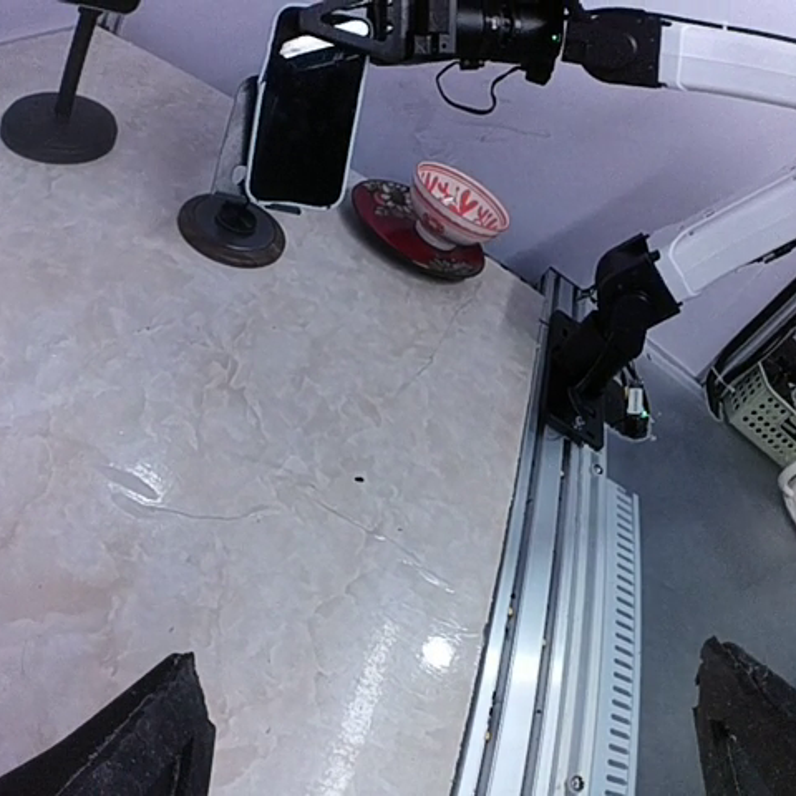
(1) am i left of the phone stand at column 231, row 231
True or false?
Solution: False
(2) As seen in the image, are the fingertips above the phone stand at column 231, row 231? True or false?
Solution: False
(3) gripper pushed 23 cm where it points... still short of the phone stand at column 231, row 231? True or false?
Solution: True
